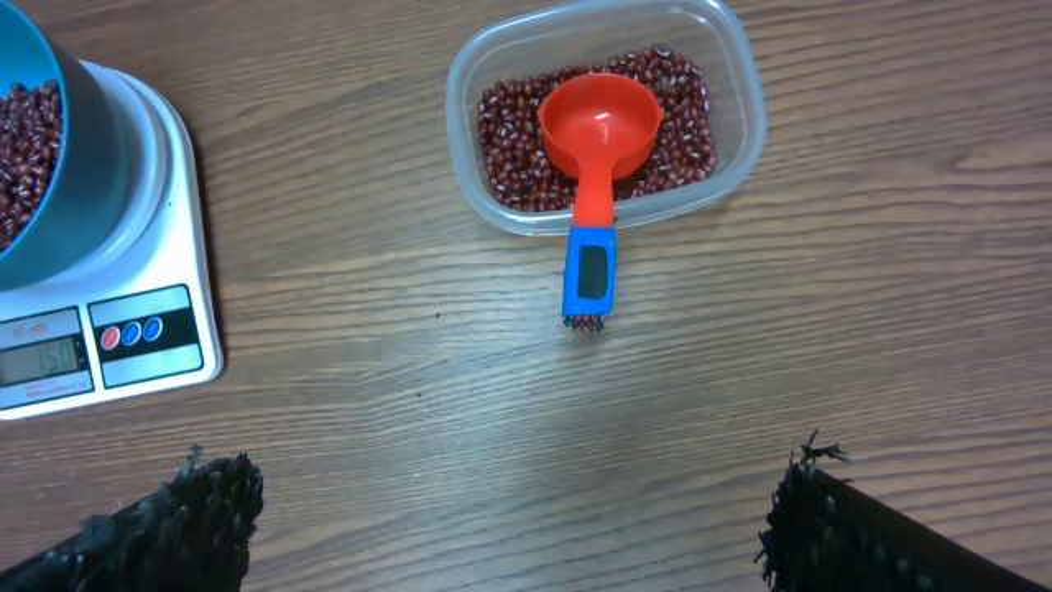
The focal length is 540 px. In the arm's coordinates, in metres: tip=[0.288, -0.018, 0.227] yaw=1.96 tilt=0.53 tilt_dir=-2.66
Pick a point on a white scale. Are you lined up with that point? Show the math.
White scale: at (107, 329)
Spot straight below the gripper: (542, 390)
Error right in the image: about -0.273 m
Error up in the image: about 0.034 m
Image right, in the arm's axes = (cos(yaw), sin(yaw)) = (cos(1.96), sin(1.96)) = (-0.379, 0.925)
Image up, in the arm's axes = (-sin(yaw), cos(yaw)) = (-0.925, -0.379)
Move = error right * image right + error up * image up = -0.273 * (-0.379, 0.925) + 0.034 * (-0.925, -0.379) = (0.072, -0.265) m
New position = tip + move = (0.288, -0.018) + (0.072, -0.265) = (0.360, -0.283) m
Length of the move = sqrt(0.072^2 + (-0.265)^2) = 0.275 m
Lined up (within 0.02 m)? 0.275 >= 0.02, so no
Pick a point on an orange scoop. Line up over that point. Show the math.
Orange scoop: at (600, 114)
Spot straight below the gripper: (542, 390)
Error right in the image: about 0.034 m
Error up in the image: about 0.164 m
Image right, in the arm's axes = (cos(yaw), sin(yaw)) = (cos(1.96), sin(1.96)) = (-0.379, 0.925)
Image up, in the arm's axes = (-sin(yaw), cos(yaw)) = (-0.925, -0.379)
Move = error right * image right + error up * image up = 0.034 * (-0.379, 0.925) + 0.164 * (-0.925, -0.379) = (-0.165, -0.031) m
New position = tip + move = (0.288, -0.018) + (-0.165, -0.031) = (0.123, -0.049) m
Length of the move = sqrt((-0.165)^2 + (-0.031)^2) = 0.168 m
Lined up to begin with (within 0.02 m)? 0.168 >= 0.02, so no
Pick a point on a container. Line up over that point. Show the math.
Container: at (582, 32)
Spot straight below the gripper: (542, 390)
Error right in the image: about 0.022 m
Error up in the image: about 0.198 m
Image right, in the arm's axes = (cos(yaw), sin(yaw)) = (cos(1.96), sin(1.96)) = (-0.379, 0.925)
Image up, in the arm's axes = (-sin(yaw), cos(yaw)) = (-0.925, -0.379)
Move = error right * image right + error up * image up = 0.022 * (-0.379, 0.925) + 0.198 * (-0.925, -0.379) = (-0.191, -0.055) m
New position = tip + move = (0.288, -0.018) + (-0.191, -0.055) = (0.097, -0.073) m
Length of the move = sqrt((-0.191)^2 + (-0.055)^2) = 0.199 m
Lined up to begin with (within 0.02 m)? 0.199 >= 0.02, so no
